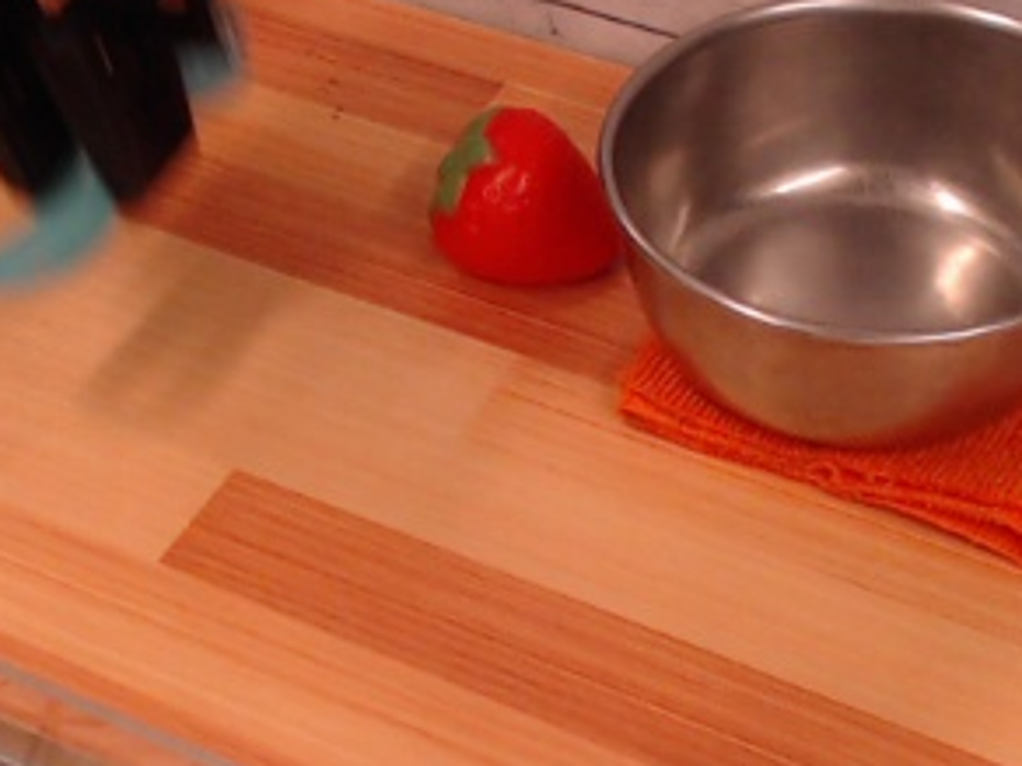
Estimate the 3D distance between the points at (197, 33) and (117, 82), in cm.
2.4
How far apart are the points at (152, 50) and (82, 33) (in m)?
0.015
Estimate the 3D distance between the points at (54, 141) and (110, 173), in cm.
2.8
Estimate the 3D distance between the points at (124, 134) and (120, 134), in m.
0.001
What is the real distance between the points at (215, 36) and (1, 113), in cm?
6.4
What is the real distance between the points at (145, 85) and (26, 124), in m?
0.030
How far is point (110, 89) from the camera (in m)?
0.447
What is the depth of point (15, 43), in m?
0.460
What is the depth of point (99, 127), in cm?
45.5
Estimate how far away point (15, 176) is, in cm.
48.1
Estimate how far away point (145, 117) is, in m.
0.472
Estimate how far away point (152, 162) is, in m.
0.476
